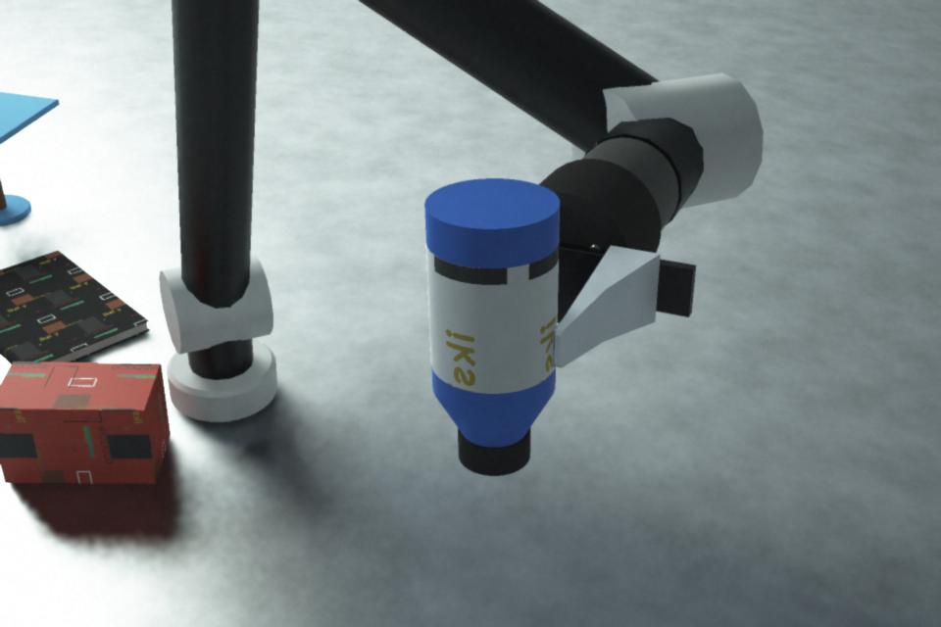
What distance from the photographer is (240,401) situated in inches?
35.78

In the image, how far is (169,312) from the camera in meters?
0.89

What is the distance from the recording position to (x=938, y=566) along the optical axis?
2.686 feet

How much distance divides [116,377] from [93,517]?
11.3cm

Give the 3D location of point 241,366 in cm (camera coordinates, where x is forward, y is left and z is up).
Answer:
(91.8, 20.5, -4.8)

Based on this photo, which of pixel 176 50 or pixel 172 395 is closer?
pixel 176 50

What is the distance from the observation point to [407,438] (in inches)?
36.01

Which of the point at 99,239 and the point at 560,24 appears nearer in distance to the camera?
the point at 560,24

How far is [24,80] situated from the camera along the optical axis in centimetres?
157.1

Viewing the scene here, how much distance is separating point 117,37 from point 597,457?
126.4 cm

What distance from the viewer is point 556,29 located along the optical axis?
1.882 feet

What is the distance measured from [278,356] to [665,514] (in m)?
0.40

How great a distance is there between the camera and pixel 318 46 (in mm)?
1777

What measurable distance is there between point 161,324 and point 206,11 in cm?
46.1

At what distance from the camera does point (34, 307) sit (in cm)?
103.5

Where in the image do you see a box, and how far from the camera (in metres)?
(82, 422), 0.809 metres

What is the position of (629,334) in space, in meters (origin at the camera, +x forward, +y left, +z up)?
(1.075, -0.167, -0.022)

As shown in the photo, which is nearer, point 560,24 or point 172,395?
point 560,24
